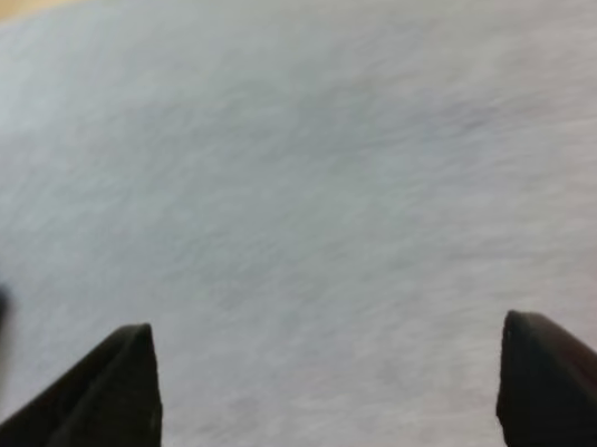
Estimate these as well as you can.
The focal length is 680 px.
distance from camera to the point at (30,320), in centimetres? 54.3 centimetres
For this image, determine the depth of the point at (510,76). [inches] 16.1 inches
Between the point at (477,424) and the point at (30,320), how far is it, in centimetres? 36.1 centimetres
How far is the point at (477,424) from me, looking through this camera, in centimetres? 35.2 centimetres
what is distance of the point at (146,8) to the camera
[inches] 24.0 inches
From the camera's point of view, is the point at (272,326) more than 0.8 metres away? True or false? false
